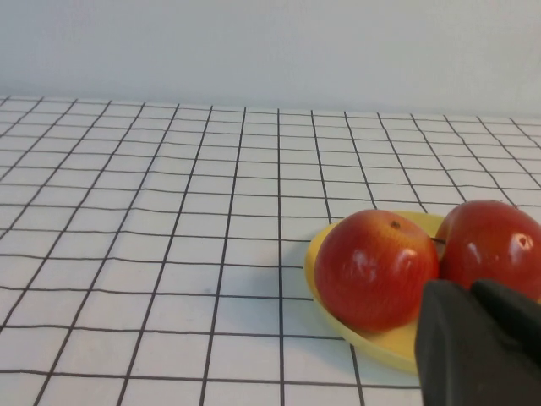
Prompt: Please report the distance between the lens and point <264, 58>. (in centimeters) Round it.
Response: 72 cm.

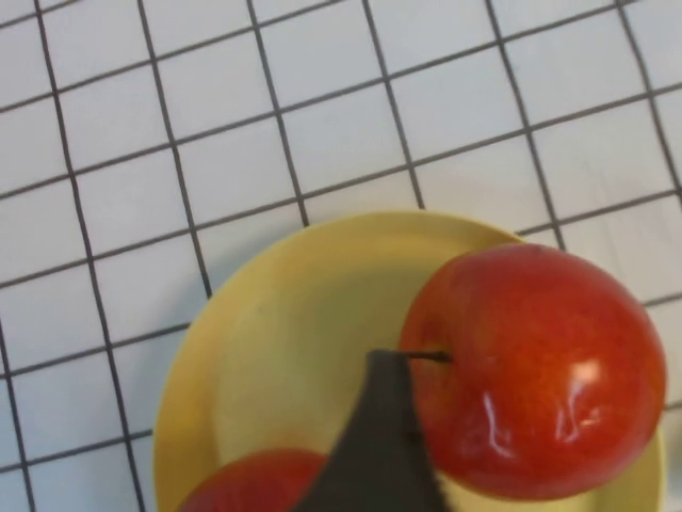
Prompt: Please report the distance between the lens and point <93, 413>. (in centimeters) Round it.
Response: 28 cm.

